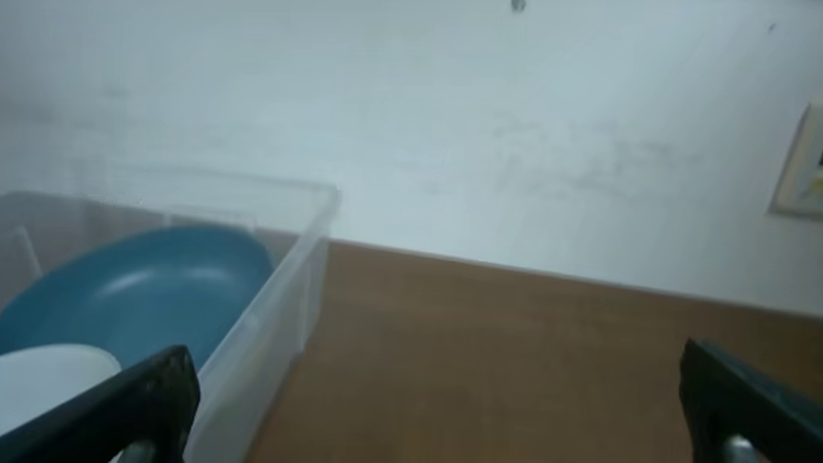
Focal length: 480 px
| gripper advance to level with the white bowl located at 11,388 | 94 millimeters |
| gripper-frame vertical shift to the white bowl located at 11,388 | 106 millimeters down |
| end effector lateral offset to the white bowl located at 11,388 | 198 millimeters left |
